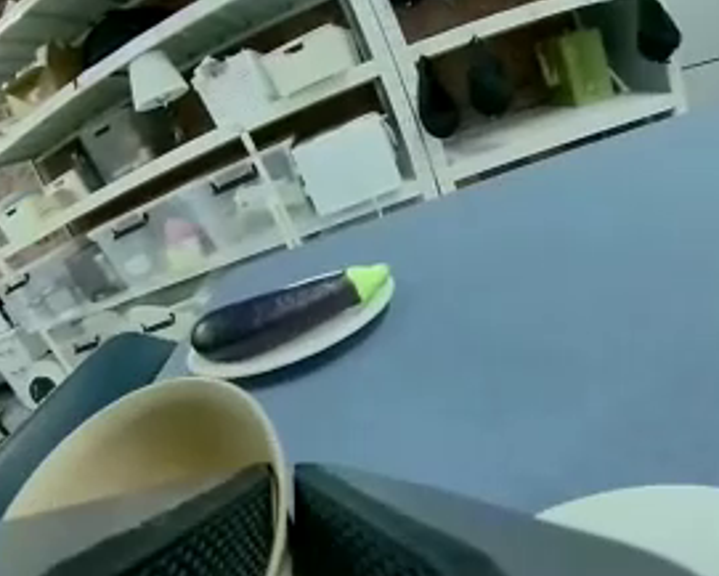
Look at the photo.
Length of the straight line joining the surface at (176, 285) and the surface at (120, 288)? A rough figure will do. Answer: about 24 cm
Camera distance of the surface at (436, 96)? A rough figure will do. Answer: about 118 cm
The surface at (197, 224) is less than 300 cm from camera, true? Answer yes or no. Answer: yes
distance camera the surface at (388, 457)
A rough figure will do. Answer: about 19 cm
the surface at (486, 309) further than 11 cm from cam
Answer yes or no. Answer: yes
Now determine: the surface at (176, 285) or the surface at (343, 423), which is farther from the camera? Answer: the surface at (176, 285)
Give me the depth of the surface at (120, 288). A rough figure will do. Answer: about 146 cm
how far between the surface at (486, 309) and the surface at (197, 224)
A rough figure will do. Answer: about 129 cm
